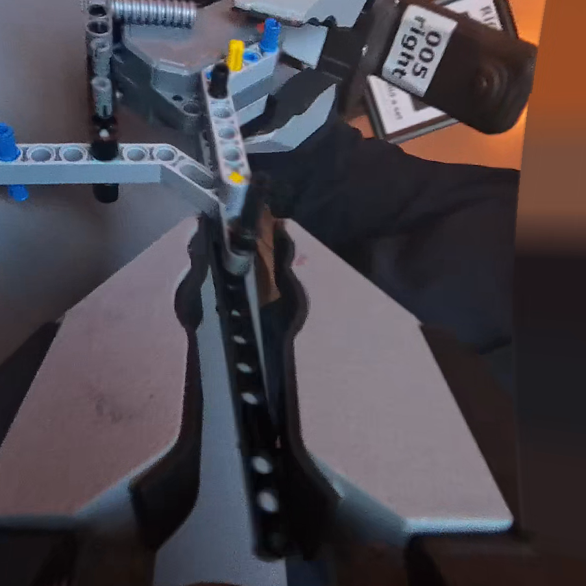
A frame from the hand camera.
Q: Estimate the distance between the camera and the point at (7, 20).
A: 16.8 centimetres.
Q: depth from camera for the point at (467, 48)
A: 26.6 centimetres.
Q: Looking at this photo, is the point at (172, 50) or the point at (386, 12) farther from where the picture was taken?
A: The point at (386, 12).
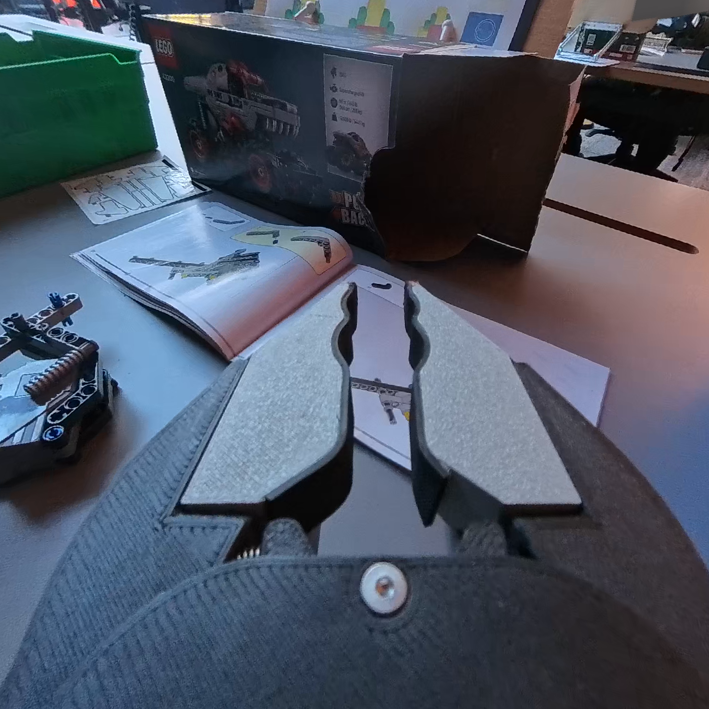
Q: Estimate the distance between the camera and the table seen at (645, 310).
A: 26.8 centimetres.
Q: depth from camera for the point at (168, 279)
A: 27.9 centimetres.
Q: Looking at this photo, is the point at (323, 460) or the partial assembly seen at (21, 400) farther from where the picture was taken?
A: The partial assembly seen at (21, 400).
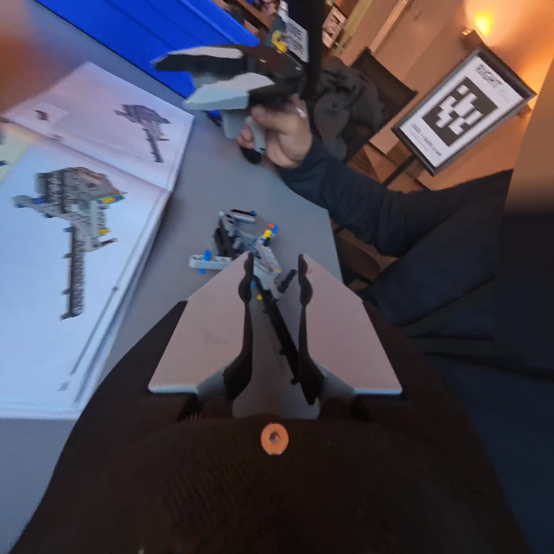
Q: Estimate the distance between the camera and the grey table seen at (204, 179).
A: 28.3 centimetres.
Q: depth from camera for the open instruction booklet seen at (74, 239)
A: 15.5 centimetres.
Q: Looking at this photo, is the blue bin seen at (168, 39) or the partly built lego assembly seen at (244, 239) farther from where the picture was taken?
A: The blue bin.
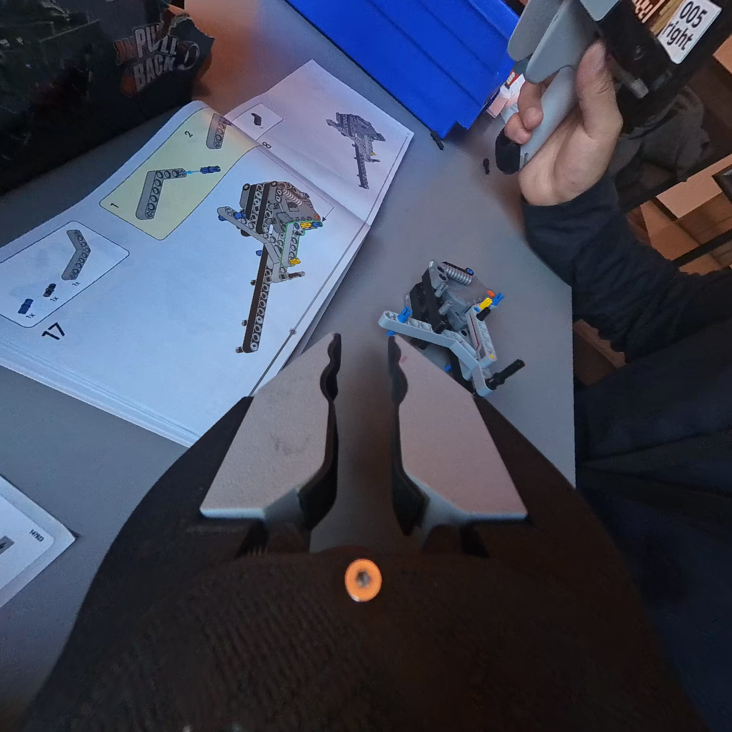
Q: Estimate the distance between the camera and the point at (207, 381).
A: 14.5 centimetres.
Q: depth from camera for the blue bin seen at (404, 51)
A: 33.3 centimetres.
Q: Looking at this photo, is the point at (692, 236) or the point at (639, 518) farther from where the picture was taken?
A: The point at (692, 236).
